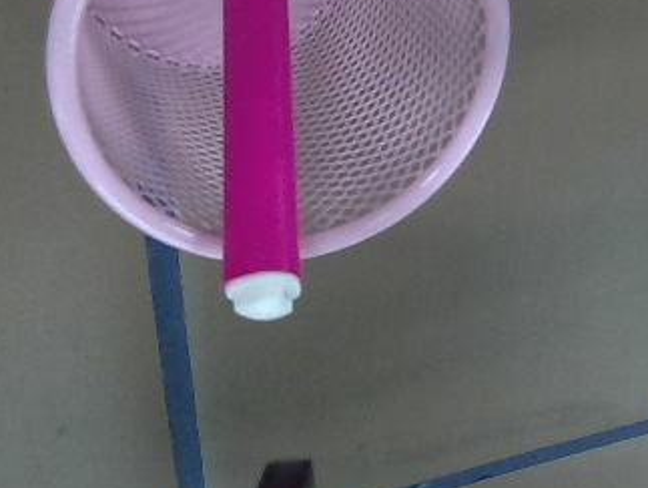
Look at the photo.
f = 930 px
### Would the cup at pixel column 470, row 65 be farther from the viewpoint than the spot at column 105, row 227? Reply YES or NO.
NO

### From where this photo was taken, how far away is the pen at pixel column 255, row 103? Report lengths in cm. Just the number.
19.7

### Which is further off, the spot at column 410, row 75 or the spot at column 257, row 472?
spot at column 257, row 472

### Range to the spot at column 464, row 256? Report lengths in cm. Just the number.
35.2

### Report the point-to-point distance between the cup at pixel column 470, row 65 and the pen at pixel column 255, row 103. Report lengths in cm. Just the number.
4.7

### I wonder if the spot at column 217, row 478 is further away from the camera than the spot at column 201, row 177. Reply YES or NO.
YES

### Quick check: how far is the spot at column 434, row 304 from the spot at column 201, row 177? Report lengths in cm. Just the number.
16.2

